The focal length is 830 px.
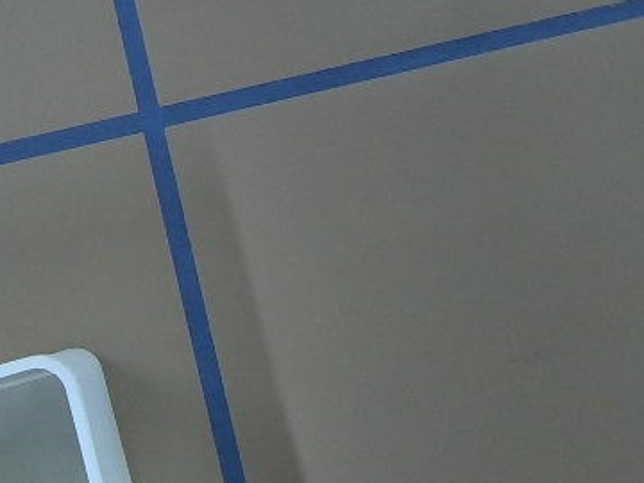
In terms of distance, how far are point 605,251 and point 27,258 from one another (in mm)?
292

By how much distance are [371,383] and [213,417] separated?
0.262 ft

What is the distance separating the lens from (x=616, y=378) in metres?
0.437

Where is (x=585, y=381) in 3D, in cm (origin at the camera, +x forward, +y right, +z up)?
(43.5, 13.3, -7.0)

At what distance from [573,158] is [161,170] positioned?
0.211 metres

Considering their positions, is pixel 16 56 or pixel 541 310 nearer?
pixel 16 56

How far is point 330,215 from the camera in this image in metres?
0.421

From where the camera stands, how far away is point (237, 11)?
414 mm

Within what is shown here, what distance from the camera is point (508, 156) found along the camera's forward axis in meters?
0.431

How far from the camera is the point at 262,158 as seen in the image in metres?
0.418

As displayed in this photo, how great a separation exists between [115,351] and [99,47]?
0.151 m

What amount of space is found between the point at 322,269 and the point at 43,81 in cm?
16.8

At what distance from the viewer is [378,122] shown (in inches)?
16.69

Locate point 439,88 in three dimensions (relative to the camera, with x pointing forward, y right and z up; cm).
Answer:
(42.7, 6.0, 7.9)

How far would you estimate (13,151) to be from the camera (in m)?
0.404

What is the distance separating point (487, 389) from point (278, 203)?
0.141 metres

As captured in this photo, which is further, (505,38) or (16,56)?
(505,38)

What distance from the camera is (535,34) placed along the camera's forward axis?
431 mm

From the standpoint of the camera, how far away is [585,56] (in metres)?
0.435

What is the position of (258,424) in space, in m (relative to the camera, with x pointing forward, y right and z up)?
(0.416, -0.032, -0.090)
